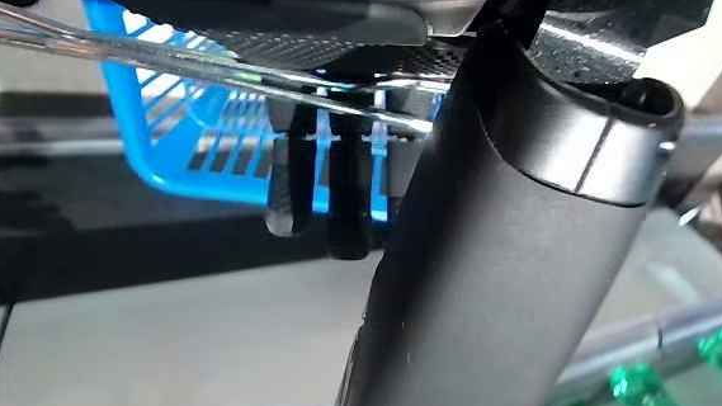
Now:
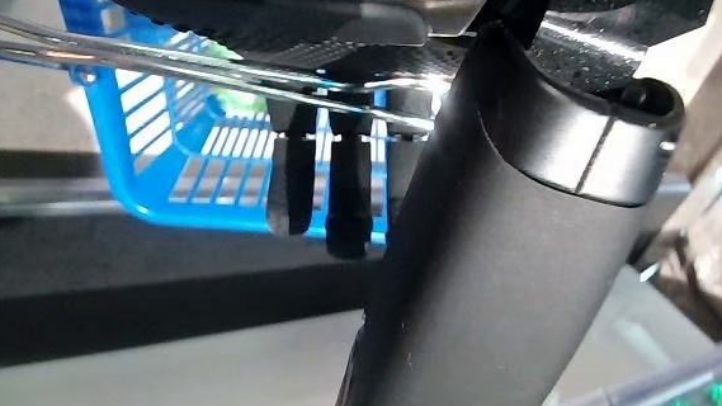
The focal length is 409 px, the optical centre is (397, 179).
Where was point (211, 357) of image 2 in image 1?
[270, 285]
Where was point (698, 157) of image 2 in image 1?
out of view
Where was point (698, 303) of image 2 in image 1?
out of view
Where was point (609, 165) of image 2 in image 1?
on the gripper
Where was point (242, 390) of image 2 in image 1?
[301, 314]
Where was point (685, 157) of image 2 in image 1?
out of view
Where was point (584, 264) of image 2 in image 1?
on the gripper
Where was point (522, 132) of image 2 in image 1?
on the gripper
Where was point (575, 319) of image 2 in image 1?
on the gripper
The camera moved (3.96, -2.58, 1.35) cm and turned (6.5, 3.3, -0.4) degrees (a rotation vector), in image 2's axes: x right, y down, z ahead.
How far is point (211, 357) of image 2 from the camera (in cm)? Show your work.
In image 1: (270, 285)
Lens distortion: small
With the camera's turn undone = (270, 285) rotated by (-6.5, -3.3, 0.4) degrees = (237, 338)
Disparity in x = 237 - 211 = 26 px
Pixels from centre = 237 - 397 = -160 px
Depth = (focal length * move right - pixels from centre * move ahead) / disparity = (409 * 3.96 - (-160) * 1.35) / 26 = (1619.64 - (-216)) / 26 = 1835.64 / 26 = 70.6 cm
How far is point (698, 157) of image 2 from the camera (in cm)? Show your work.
In image 1: out of view, so can't triangulate
Estimated depth ~ 119.0 cm
